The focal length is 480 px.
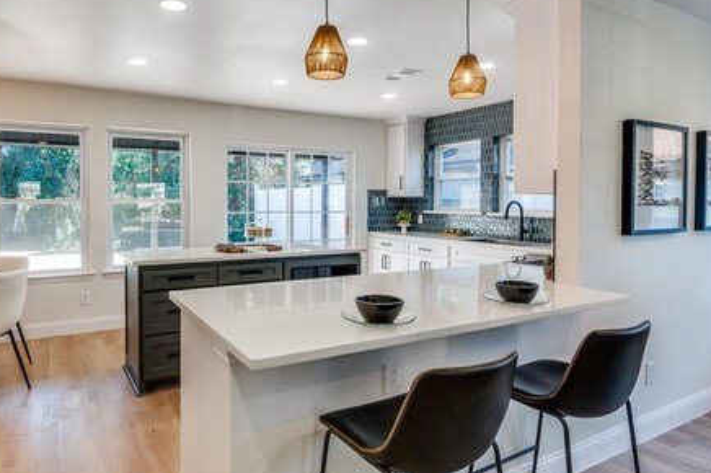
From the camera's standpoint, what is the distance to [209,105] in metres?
5.11

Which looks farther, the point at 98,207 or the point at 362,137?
the point at 362,137

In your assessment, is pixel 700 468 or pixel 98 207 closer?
pixel 700 468

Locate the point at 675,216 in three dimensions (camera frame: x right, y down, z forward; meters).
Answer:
(1.78, -0.12, 2.92)

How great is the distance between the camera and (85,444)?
2.52 m

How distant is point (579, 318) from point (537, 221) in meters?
3.00

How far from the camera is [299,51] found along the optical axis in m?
3.44

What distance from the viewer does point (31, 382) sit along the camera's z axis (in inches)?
129

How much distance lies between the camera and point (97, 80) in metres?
4.08

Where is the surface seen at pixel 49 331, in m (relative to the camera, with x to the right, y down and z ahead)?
(-2.96, 0.92, 4.34)

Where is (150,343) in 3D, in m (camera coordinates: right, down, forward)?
(-1.40, 0.73, 3.15)

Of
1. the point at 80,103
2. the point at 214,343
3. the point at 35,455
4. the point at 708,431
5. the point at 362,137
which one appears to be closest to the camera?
the point at 214,343

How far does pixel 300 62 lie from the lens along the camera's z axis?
3.74m

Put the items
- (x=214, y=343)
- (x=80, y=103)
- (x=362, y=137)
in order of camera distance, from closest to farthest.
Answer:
1. (x=214, y=343)
2. (x=80, y=103)
3. (x=362, y=137)

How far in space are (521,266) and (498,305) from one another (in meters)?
1.05

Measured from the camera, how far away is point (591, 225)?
8.17 ft

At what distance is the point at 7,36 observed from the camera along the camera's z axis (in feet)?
9.48

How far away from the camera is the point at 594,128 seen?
97.4 inches

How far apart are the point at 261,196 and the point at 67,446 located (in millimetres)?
3650

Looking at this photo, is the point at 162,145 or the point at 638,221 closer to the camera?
the point at 638,221

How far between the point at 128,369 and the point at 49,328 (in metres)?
1.52

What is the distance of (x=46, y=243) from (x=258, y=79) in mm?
2630

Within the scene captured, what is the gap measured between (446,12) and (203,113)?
3166mm
